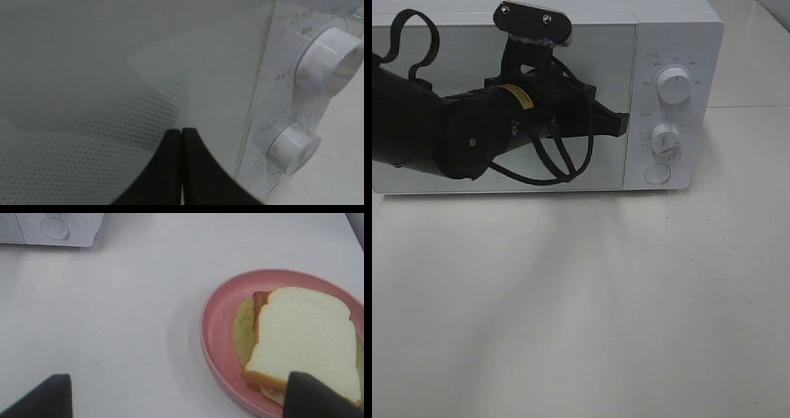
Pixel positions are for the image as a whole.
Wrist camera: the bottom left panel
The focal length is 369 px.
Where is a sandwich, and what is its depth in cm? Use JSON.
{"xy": [305, 339], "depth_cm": 38.5}
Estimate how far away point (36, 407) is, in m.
0.09
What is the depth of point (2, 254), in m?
0.53
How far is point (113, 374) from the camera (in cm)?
40.6
